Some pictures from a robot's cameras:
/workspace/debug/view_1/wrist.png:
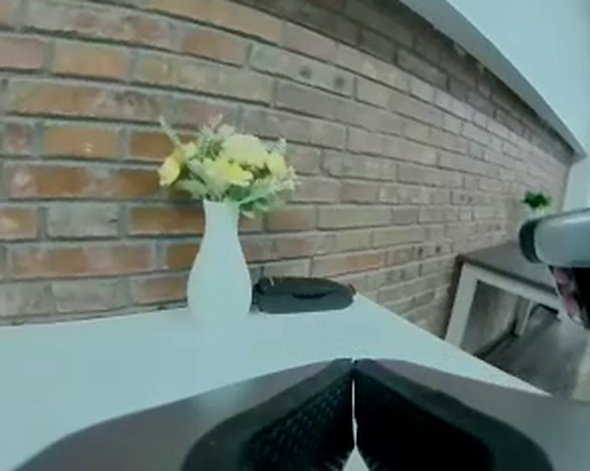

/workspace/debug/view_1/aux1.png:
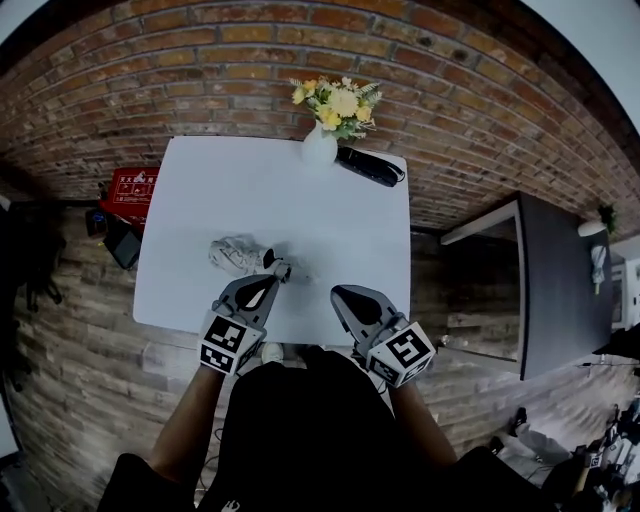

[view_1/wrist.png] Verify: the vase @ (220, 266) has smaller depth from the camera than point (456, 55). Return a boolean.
true

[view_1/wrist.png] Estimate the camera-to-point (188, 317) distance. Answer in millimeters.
The depth is 503 mm.

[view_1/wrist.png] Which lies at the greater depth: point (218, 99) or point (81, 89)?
Point (218, 99) is deeper.

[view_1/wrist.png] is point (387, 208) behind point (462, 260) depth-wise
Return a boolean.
false

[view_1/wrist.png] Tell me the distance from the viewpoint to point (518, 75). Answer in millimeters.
That's 756 mm.

